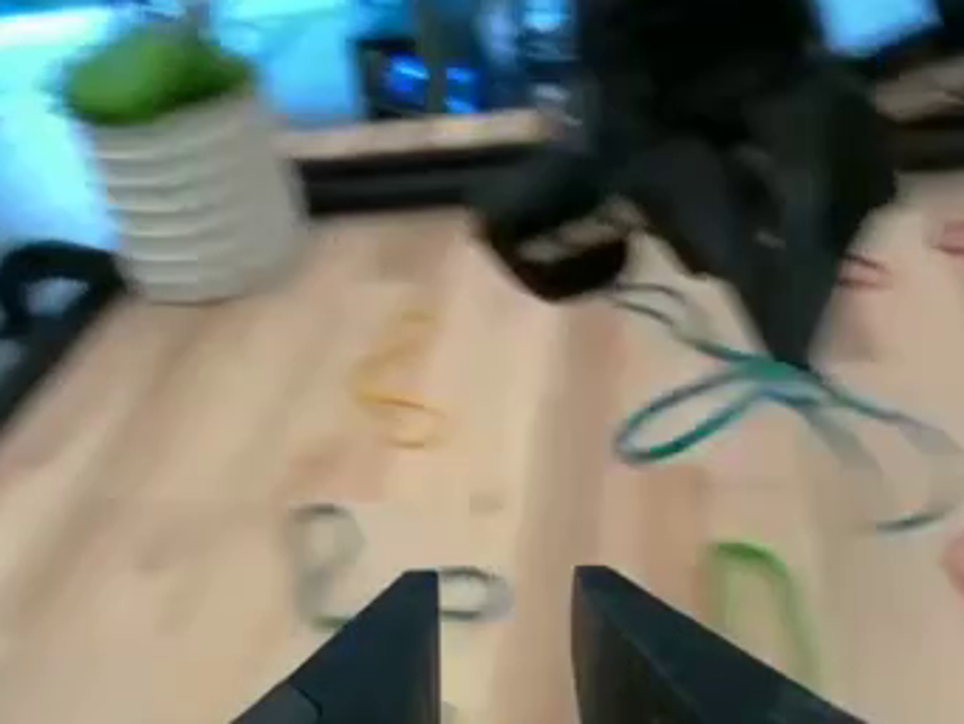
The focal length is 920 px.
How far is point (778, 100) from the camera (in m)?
0.258
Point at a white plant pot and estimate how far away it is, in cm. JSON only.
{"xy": [202, 176], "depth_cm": 58.6}
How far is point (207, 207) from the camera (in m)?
0.598
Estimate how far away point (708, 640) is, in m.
0.086
